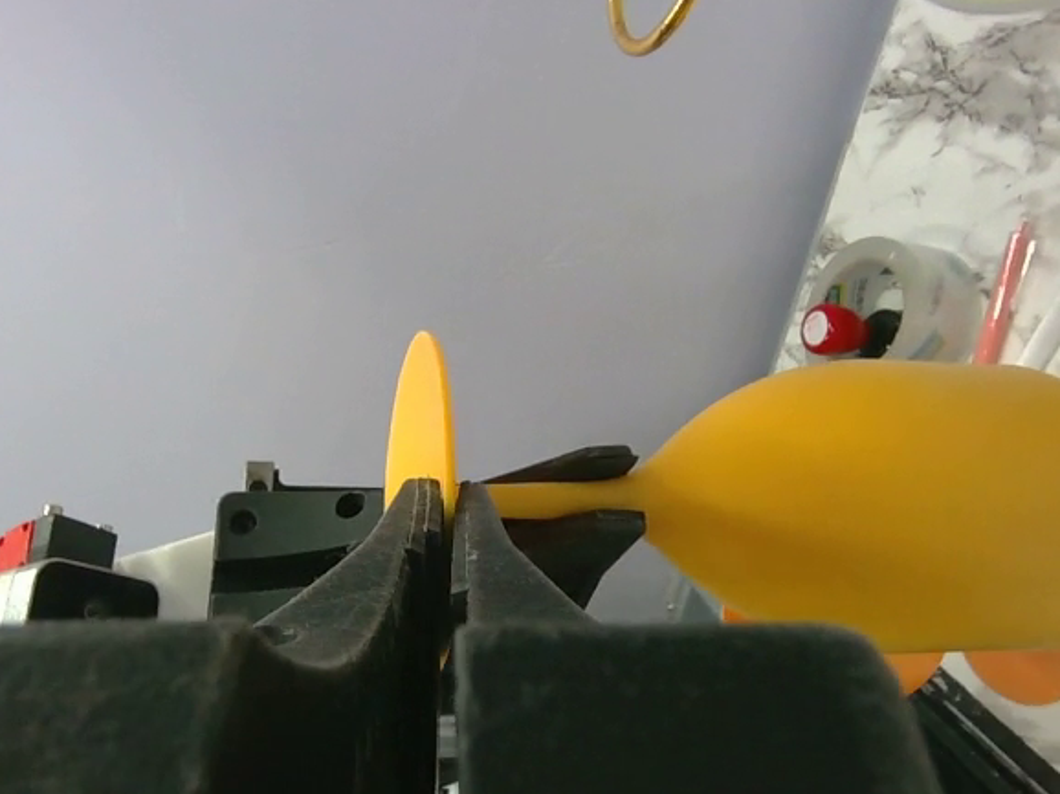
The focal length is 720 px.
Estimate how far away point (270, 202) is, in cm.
54.9
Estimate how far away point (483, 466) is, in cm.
66.8
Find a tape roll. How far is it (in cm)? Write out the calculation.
Position in the image: (923, 281)
Opposite edges: (816, 279), (979, 320)
Size in pixels = sqrt((979 - 816)^2 + (320 - 279)^2) = 168 px
True size ≈ 11.2 cm
Distance from the camera = focal length * true size / size in pixels = 720 * 11.2 / 168 = 48.0 cm
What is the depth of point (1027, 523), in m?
0.159
